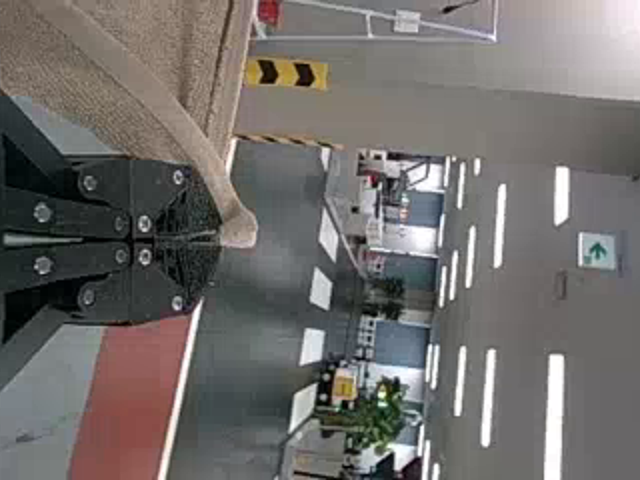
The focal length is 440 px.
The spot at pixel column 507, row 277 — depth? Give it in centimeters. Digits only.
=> 541.7
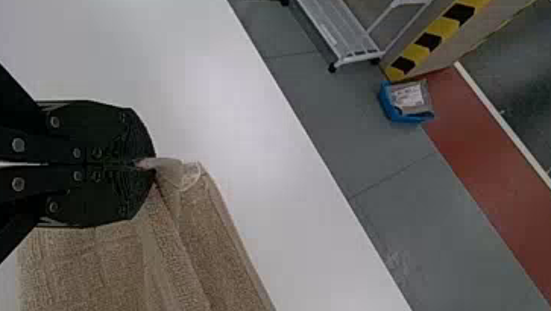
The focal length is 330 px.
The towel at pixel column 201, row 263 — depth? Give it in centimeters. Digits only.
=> 27.7
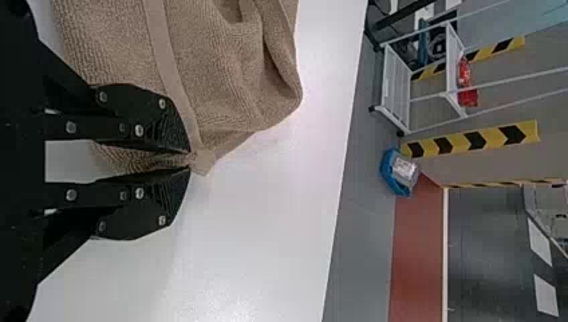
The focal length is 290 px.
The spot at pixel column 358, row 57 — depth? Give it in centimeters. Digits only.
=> 40.7
